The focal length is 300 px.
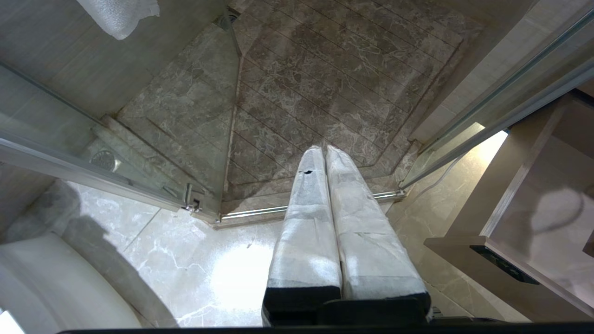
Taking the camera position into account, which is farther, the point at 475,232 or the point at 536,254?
the point at 536,254

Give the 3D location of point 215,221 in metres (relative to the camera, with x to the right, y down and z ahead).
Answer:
(-0.218, 0.129, 0.833)

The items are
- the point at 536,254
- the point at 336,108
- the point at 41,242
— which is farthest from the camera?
the point at 336,108

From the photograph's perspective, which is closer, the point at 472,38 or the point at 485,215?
the point at 485,215

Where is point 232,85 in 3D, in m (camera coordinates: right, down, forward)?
(-0.183, -0.260, 0.889)

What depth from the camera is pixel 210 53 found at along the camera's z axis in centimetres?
71.7

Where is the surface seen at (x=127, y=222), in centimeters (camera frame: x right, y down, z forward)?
(-47.8, 13.9, 86.8)

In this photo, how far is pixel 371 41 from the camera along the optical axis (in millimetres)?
1039

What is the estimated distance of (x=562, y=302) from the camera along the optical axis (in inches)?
19.05

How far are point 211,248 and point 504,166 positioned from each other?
2.419 feet

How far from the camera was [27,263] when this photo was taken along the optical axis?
68.1 centimetres

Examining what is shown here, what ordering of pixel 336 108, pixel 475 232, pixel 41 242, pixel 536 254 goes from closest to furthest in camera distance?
1. pixel 475 232
2. pixel 536 254
3. pixel 41 242
4. pixel 336 108

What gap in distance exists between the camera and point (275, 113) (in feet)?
3.20

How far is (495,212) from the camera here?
0.53 m

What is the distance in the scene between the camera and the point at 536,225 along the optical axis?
65.9 cm

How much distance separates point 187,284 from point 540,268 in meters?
0.83

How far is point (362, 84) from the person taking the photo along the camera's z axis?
1.00m

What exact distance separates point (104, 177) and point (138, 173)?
0.283 ft

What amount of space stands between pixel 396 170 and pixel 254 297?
549 millimetres

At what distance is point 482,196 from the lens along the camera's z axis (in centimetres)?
61.8

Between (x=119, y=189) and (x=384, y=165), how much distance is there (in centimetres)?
72.5

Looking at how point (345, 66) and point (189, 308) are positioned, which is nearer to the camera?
point (189, 308)

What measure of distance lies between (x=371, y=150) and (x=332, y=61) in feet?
1.11
